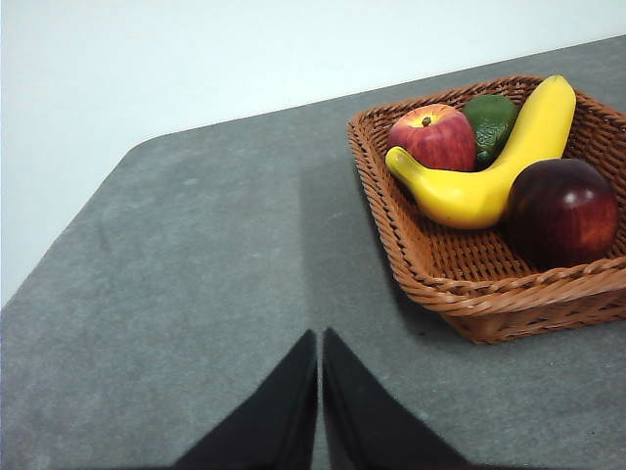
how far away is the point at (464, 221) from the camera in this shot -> Looks like 30.3 cm.
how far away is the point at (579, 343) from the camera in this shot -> Looks like 24.4 cm.
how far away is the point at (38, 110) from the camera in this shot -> Looks like 68.1 cm.
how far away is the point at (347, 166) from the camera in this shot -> Looks like 48.9 cm.
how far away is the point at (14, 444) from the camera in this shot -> Looks like 26.2 cm.
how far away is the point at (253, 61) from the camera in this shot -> Looks like 66.6 cm.
